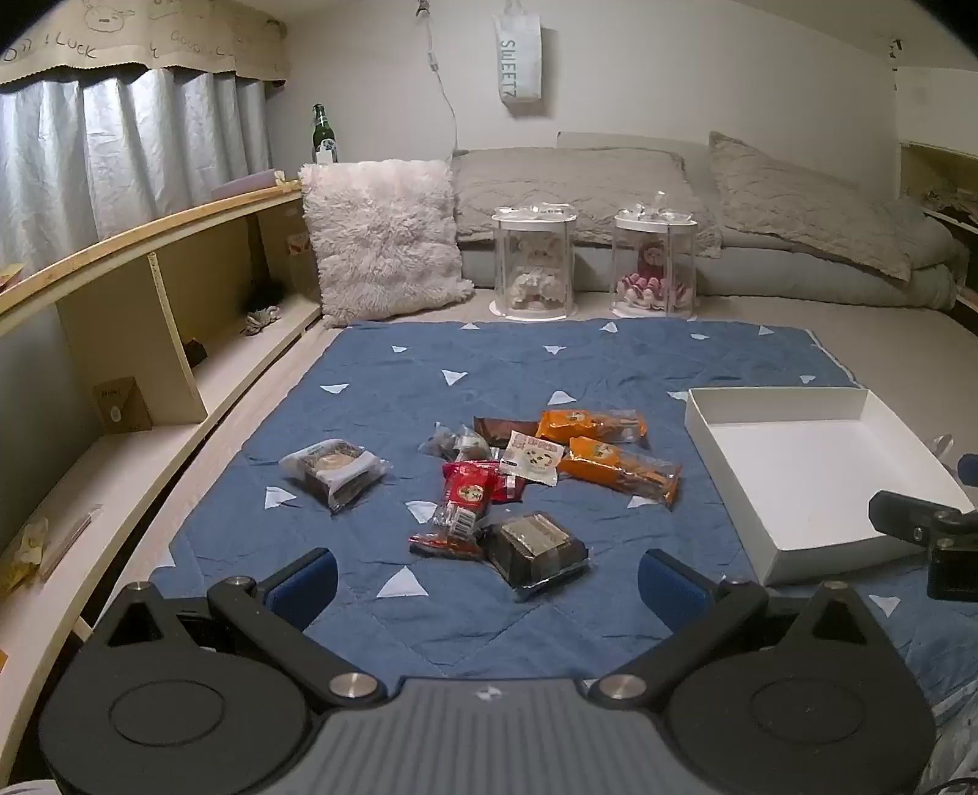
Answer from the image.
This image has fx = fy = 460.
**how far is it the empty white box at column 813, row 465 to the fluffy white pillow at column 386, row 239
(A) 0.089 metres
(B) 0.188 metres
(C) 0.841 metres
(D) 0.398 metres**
(C) 0.841 metres

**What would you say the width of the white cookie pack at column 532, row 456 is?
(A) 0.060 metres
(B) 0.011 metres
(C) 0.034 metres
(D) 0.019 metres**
(A) 0.060 metres

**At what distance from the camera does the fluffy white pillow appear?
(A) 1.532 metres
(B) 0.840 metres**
(B) 0.840 metres

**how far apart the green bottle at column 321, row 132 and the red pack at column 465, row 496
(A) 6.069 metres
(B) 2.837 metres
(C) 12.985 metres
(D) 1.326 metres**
(D) 1.326 metres

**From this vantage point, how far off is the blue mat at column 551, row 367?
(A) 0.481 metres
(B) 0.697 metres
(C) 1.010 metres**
(B) 0.697 metres

